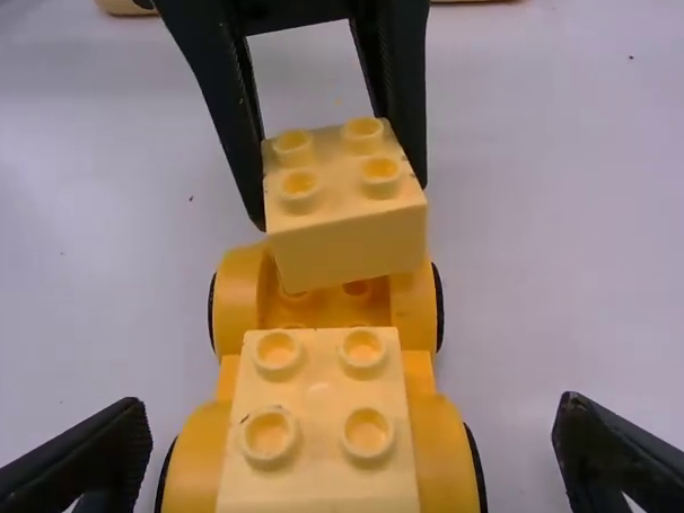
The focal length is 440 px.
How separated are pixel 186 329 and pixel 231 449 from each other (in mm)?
74

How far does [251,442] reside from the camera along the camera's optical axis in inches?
2.85

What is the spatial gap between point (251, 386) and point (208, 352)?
5.8 centimetres

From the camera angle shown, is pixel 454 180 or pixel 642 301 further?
pixel 454 180

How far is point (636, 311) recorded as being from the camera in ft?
0.46

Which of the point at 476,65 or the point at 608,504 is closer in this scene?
the point at 608,504

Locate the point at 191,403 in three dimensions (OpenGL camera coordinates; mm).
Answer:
(-42, -41, -122)

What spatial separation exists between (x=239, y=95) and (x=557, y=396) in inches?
4.44

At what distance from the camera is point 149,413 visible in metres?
0.12

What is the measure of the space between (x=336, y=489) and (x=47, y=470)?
0.142 feet

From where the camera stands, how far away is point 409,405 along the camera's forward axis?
3.27 inches

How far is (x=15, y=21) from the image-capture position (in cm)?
37.0

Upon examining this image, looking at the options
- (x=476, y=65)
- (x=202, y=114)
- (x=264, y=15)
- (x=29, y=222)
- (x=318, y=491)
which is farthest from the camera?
(x=476, y=65)

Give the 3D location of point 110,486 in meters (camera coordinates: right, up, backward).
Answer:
(-0.044, -0.043, -0.083)

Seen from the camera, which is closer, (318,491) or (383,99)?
(318,491)

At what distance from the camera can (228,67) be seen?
9.5cm

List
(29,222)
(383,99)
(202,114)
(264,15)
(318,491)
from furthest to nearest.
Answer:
(202,114)
(29,222)
(264,15)
(383,99)
(318,491)

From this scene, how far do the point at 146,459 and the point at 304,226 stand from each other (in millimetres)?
61

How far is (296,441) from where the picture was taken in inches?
2.83

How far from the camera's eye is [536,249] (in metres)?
0.16

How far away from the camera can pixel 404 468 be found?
0.231ft

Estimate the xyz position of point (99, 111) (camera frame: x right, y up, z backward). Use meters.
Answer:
(-0.137, 0.082, -0.250)

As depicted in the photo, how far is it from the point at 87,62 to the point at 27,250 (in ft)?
0.64
